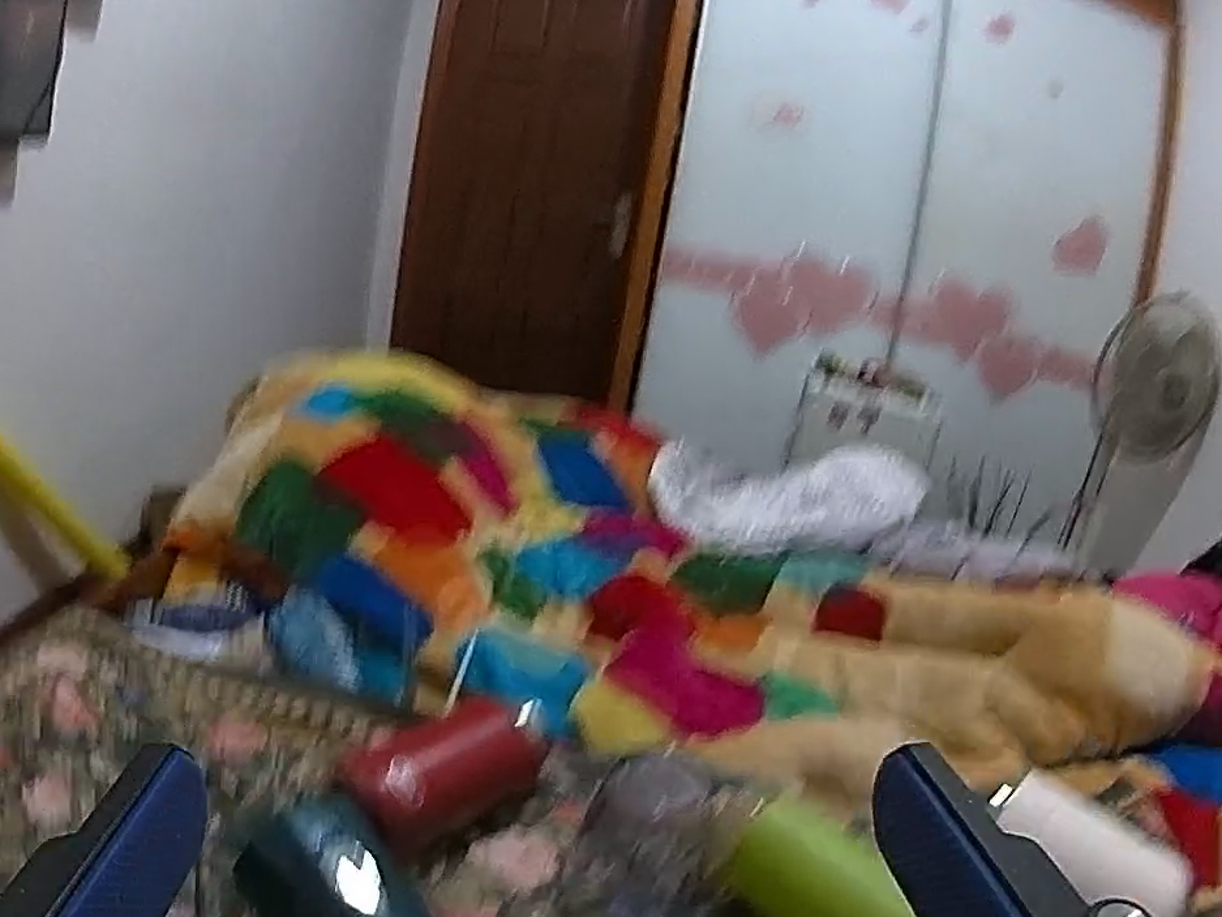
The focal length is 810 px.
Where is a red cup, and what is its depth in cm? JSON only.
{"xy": [442, 774], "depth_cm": 39.2}
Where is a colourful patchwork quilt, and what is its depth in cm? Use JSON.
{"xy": [605, 571], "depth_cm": 89.0}
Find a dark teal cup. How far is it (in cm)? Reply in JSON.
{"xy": [338, 891], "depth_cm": 29.8}
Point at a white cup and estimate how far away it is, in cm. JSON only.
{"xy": [1094, 839], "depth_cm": 32.6}
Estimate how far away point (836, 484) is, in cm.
110.3
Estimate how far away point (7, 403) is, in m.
1.169
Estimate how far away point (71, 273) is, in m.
1.255
